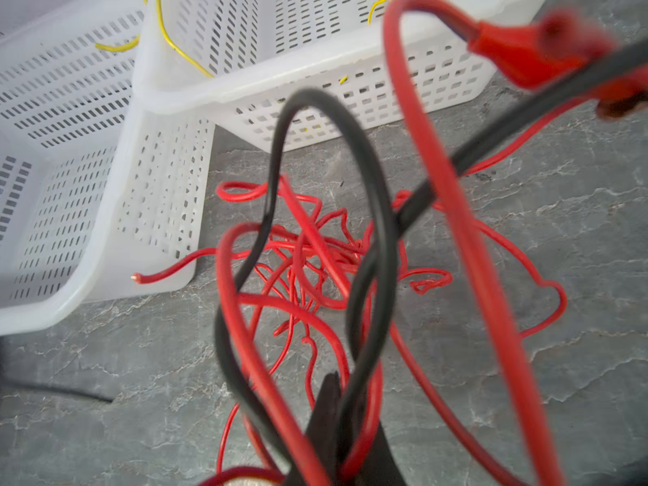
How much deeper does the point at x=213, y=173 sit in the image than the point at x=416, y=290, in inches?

approx. 4in

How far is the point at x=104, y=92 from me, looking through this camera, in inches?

approx. 12in

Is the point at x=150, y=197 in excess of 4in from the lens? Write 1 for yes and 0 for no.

1

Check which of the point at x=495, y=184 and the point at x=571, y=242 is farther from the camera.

the point at x=495, y=184

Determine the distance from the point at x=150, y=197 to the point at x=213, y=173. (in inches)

approx. 4in

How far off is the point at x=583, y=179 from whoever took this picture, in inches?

approx. 7in

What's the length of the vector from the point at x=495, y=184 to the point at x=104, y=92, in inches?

approx. 16in

